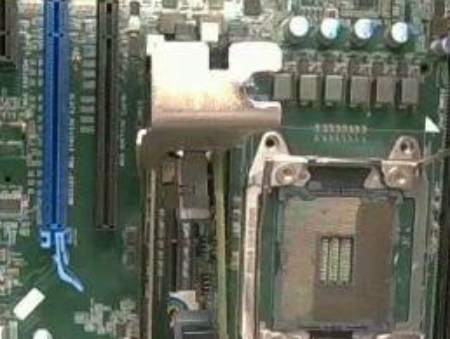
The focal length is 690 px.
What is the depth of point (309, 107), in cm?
27.9
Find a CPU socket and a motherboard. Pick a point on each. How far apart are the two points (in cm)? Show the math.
CPU socket: pixel (332, 228), depth ≈ 28.2 cm
Motherboard: pixel (107, 145), depth ≈ 27.4 cm
Difference in the image plane ≈ 9.7 cm
Depth difference = 28.2 − 27.4 = 0.8 cm
Straight-line distance = √(difference in the image plane² + depth difference²) = √(9.7² + 0.8²) = 9.7 cm
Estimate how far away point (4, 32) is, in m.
0.27
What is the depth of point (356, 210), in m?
0.28
